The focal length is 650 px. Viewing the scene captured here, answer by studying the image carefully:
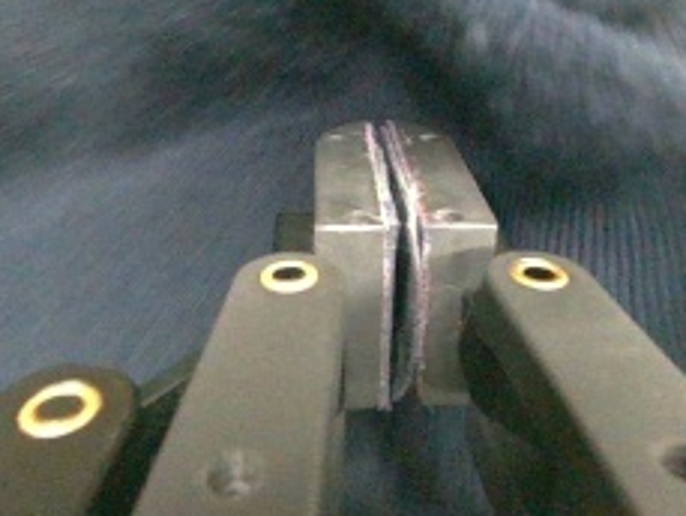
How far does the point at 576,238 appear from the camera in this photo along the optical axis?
125 millimetres

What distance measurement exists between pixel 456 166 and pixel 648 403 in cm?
5.2

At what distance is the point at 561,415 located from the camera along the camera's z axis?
0.203ft

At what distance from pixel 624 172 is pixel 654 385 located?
0.222ft

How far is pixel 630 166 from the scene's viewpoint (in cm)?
11.9

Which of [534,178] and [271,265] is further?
[534,178]

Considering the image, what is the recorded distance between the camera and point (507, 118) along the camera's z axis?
0.126 m

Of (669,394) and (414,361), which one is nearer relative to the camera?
(669,394)

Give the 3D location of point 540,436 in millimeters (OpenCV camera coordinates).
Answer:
(20, 18, 67)

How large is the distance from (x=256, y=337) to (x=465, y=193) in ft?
0.134

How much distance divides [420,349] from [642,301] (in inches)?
1.85

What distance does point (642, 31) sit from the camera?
12.7 centimetres

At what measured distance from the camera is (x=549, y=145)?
4.89 inches

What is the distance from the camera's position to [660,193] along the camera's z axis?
0.118 metres

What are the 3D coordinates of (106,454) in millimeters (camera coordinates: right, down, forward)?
(-21, 17, 59)

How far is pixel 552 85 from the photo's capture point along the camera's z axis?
119mm

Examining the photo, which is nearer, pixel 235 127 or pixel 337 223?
pixel 337 223
